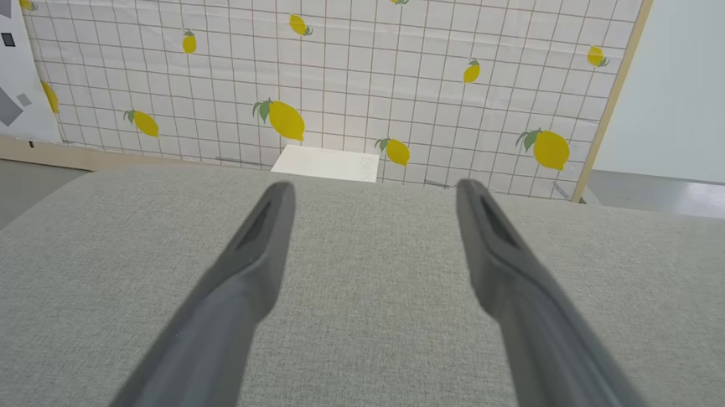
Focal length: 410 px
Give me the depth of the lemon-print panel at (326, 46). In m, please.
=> 0.805m.
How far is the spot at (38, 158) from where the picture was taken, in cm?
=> 103.8cm.
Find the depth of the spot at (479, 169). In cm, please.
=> 93.2cm.
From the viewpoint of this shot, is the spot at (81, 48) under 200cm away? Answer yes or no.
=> Yes.
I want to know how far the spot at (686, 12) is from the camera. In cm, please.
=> 86.3cm.
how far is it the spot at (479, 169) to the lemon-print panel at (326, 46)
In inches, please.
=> 17.2in.
